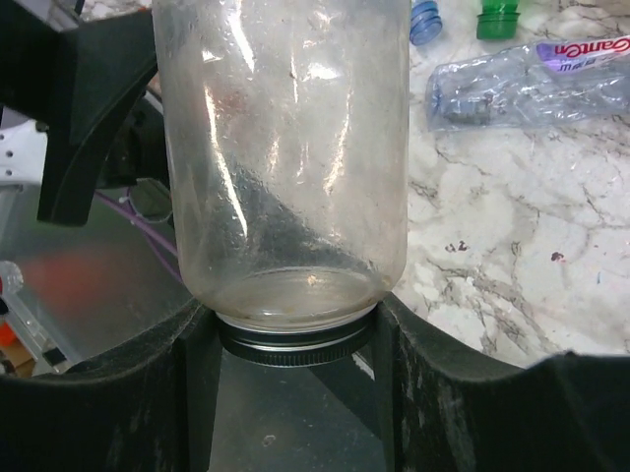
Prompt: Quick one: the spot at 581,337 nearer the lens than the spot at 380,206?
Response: No

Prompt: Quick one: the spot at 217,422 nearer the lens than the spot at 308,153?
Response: No

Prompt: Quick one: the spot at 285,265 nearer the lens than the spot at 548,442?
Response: No

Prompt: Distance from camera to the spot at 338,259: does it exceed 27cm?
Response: No

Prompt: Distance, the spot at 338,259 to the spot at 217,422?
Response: 53.9cm

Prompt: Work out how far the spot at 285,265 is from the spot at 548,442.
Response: 7.2cm

